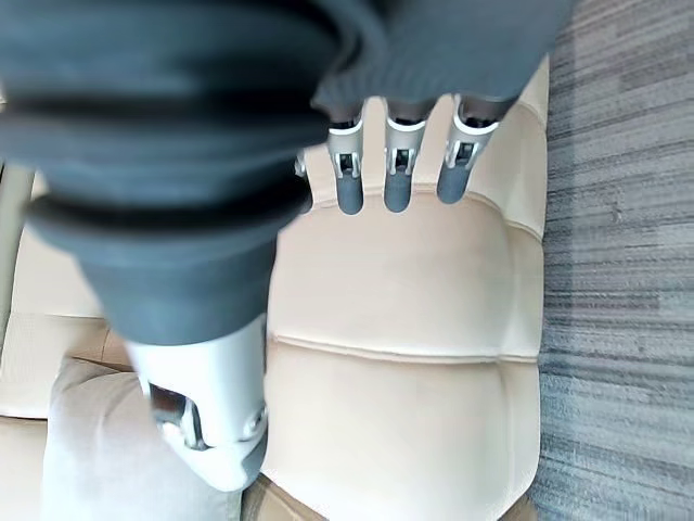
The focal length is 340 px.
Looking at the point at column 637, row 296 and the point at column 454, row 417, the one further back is the point at column 637, row 296.
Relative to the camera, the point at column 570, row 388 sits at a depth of 57.1cm.
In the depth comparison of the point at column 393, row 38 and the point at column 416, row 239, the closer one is the point at column 393, row 38.
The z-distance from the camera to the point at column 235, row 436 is 7.2cm.
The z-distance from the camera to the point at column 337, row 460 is 39.5cm.
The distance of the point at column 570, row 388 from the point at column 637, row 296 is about 17.5cm.
